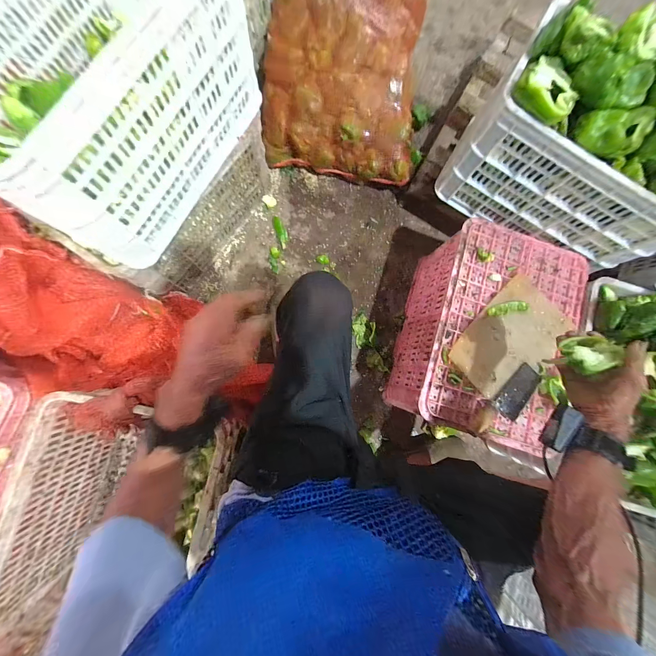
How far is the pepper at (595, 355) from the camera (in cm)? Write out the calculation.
Edge pixels: (560, 358), (624, 351)
Actual size ≈ 10.3 cm
Apparent size = √((624 - 560)² + (358 - 351)²) = 64 px
Focal length ≈ 280 px
Distance = focal length × actual size / apparent size = 280 × 10.3 / 64 = 45.1 cm
